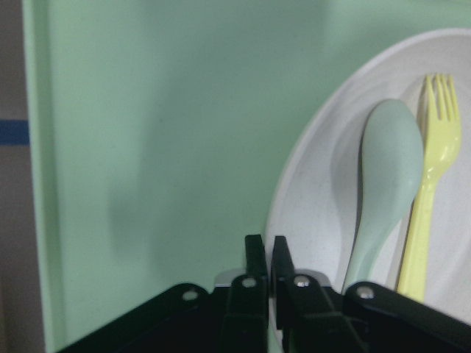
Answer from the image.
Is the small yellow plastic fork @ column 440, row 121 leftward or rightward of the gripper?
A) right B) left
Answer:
A
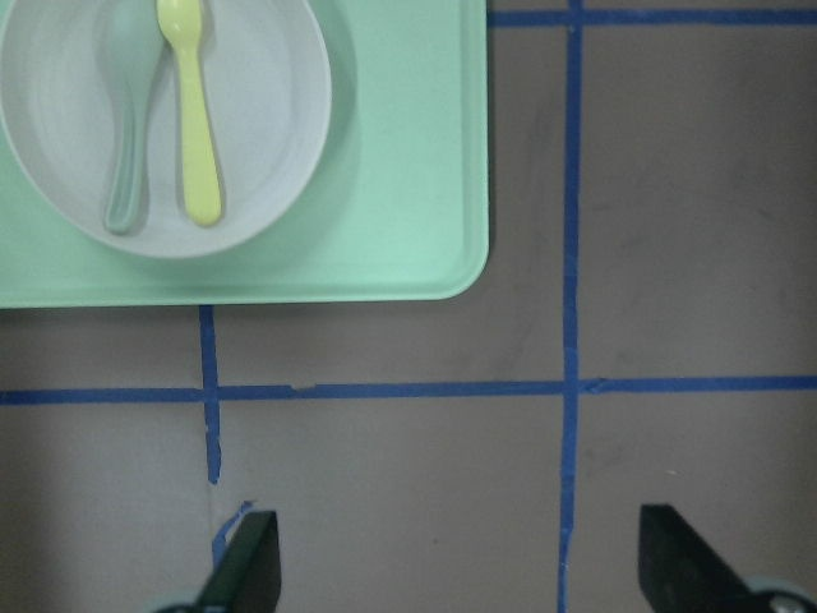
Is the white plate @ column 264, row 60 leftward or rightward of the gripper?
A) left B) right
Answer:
A
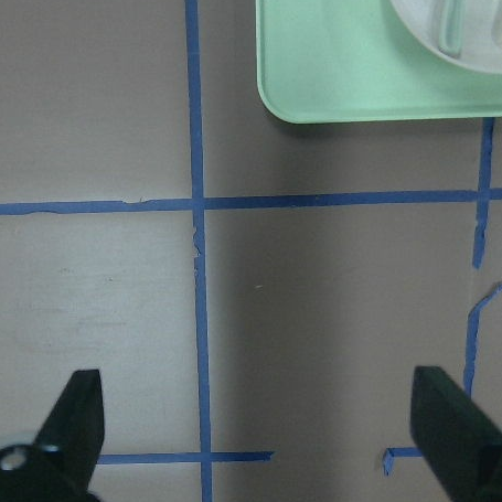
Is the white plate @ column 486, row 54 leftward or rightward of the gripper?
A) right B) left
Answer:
A
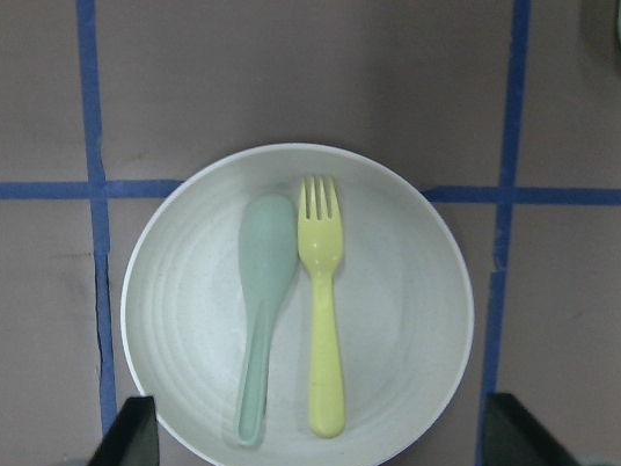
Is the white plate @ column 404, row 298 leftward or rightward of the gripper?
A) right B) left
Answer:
A
